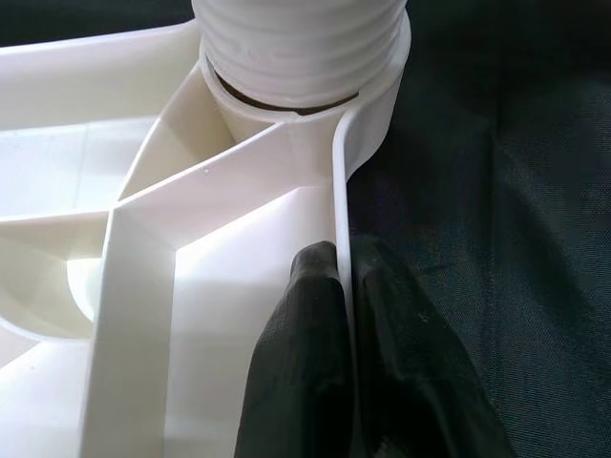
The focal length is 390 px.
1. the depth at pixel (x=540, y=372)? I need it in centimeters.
10.7
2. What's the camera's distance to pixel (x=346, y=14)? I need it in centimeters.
8.1
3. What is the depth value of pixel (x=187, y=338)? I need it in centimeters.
13.0
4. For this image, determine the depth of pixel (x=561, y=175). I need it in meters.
0.133
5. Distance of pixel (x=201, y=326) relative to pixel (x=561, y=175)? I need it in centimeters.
13.7
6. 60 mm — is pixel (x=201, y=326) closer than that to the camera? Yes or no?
No
